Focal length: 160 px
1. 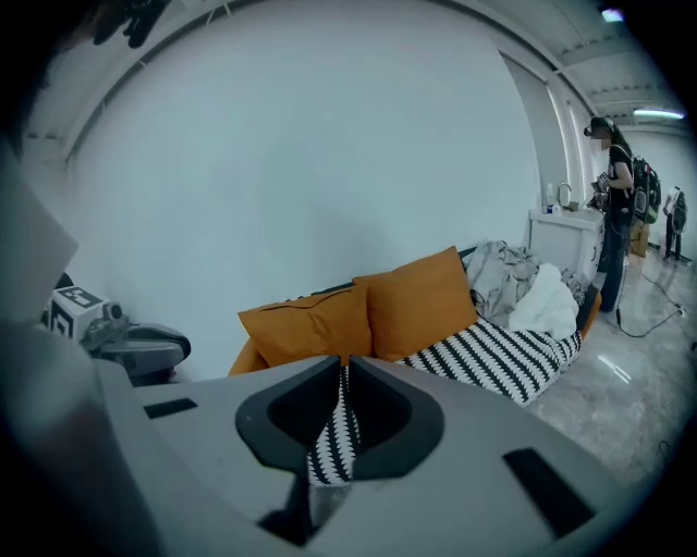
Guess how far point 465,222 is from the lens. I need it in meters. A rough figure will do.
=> 0.73 metres
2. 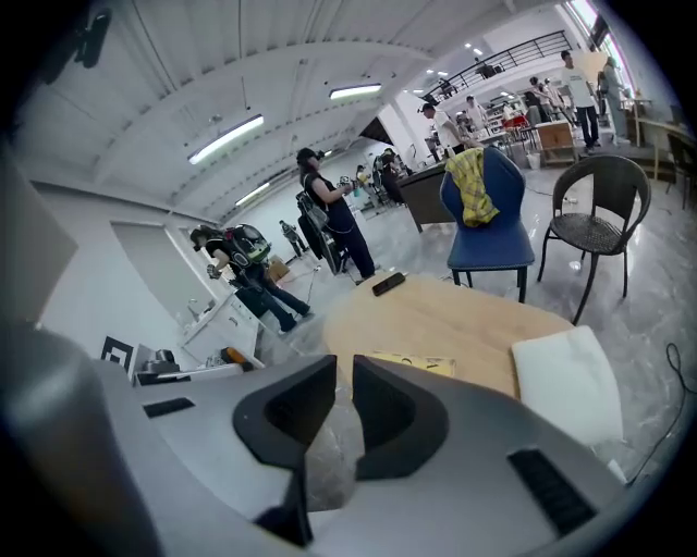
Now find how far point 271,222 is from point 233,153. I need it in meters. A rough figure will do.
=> 2.34 metres
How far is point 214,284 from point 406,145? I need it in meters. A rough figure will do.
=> 5.90 metres
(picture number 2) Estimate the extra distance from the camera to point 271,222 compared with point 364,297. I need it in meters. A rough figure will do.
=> 3.77 metres
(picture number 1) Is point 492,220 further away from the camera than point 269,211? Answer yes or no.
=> yes
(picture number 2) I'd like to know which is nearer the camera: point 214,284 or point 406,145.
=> point 214,284
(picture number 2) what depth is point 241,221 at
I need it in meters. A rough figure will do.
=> 4.30 metres
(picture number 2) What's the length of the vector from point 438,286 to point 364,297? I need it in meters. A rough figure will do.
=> 0.35 metres
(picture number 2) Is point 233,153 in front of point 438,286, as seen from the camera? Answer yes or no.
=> no
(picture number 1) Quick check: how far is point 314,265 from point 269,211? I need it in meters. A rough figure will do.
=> 0.30 metres
